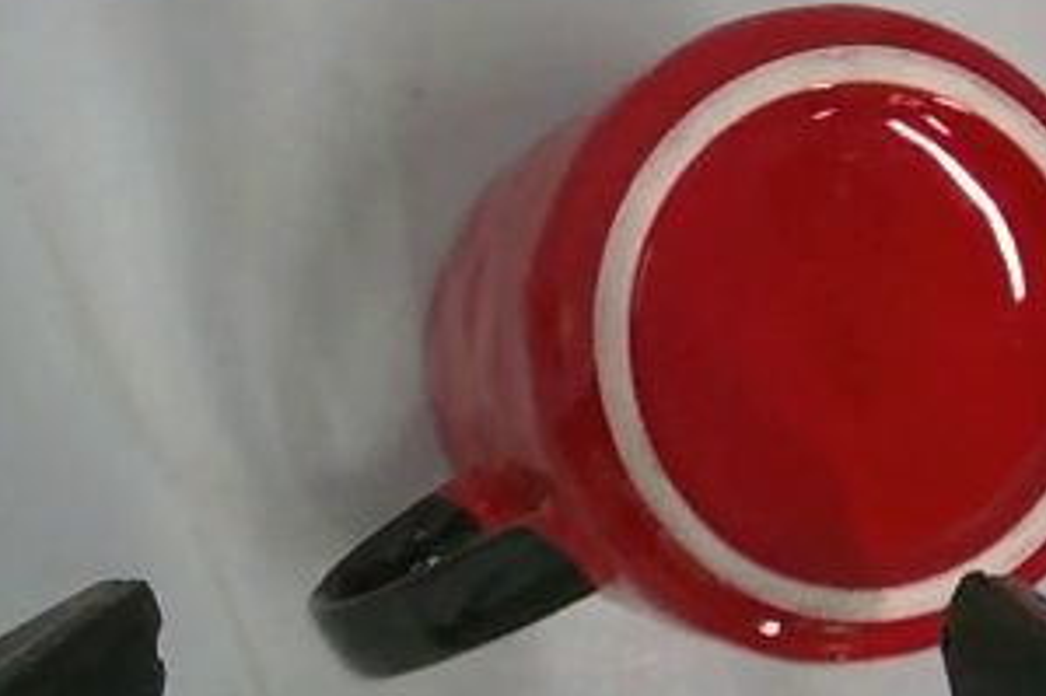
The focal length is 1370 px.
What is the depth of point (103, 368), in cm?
22.7
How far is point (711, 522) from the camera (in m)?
0.16
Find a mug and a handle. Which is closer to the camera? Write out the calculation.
Mug: at (792, 330), depth ≈ 16.4 cm
Handle: at (456, 575), depth ≈ 18.6 cm
Compare the depths: 16.4 < 18.6
Closer: mug
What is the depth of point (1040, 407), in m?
0.17
